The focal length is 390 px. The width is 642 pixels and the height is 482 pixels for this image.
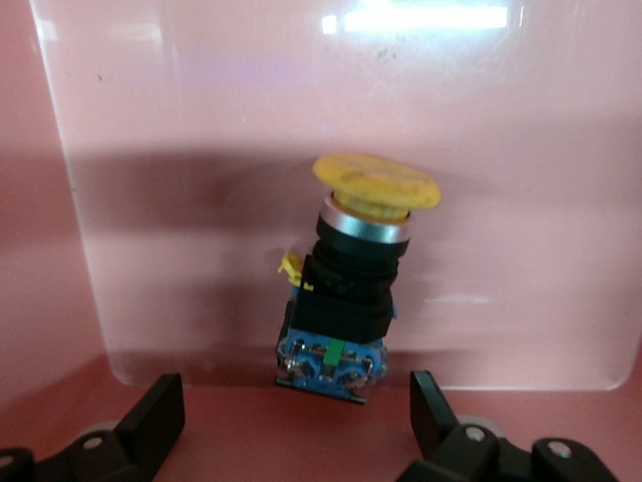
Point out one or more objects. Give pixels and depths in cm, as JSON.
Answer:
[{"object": "button", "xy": [346, 286], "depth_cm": 12.0}]

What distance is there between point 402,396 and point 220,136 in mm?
126

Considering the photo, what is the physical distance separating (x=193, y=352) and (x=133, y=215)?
62mm

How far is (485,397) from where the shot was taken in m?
0.16

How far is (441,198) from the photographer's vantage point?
138 millimetres

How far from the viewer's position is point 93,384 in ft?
0.52

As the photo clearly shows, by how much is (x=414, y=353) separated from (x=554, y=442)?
63 mm

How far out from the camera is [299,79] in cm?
12.8

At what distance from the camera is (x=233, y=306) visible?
6.10 inches

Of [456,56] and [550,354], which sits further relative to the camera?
[550,354]

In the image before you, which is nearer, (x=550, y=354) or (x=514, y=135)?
(x=514, y=135)

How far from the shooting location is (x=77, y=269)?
0.488 ft

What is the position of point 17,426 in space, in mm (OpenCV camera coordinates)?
(-100, 60, 126)

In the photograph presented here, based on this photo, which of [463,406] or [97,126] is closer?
[97,126]

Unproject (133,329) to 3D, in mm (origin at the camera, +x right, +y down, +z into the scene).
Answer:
(-79, 36, 160)

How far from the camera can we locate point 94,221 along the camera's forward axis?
0.480 ft

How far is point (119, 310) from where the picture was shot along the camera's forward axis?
15.8cm

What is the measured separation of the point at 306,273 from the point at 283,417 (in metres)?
0.07
